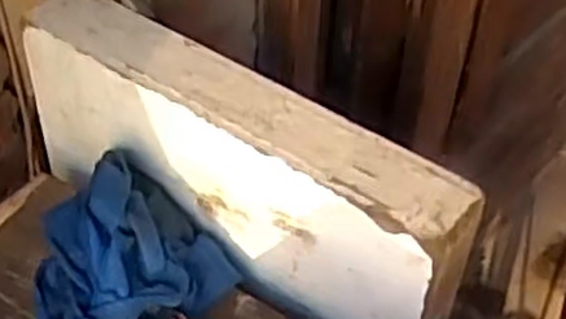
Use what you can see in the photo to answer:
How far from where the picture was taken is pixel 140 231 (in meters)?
0.582

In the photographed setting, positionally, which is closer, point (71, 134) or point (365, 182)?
point (365, 182)

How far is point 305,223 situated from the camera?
58.2 cm

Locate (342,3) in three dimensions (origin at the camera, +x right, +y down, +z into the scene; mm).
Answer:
(58, -153, 881)

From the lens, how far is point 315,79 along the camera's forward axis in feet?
3.051

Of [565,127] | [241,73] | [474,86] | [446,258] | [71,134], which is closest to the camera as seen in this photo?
[446,258]

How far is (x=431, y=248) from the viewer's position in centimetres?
52.7

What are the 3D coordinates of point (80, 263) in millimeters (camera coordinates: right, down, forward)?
(-133, 69, 582)

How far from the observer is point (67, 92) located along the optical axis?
64.5 centimetres

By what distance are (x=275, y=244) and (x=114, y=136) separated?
14.3 centimetres

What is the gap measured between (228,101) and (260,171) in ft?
0.170

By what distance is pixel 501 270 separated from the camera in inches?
55.41

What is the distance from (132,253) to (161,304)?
0.038m

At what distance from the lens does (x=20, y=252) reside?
2.067 ft

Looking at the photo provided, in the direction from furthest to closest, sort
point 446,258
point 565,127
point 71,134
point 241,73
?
1. point 565,127
2. point 71,134
3. point 241,73
4. point 446,258

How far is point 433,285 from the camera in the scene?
1.802 ft

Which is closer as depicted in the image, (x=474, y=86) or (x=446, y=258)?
(x=446, y=258)

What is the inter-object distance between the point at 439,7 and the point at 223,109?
316mm

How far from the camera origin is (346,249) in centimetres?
57.4

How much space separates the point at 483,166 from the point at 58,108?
61.9cm

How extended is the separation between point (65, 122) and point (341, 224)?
0.240 meters

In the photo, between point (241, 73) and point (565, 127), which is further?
point (565, 127)

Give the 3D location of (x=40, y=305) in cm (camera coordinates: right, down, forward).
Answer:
(-15.9, 9.5, 57.8)
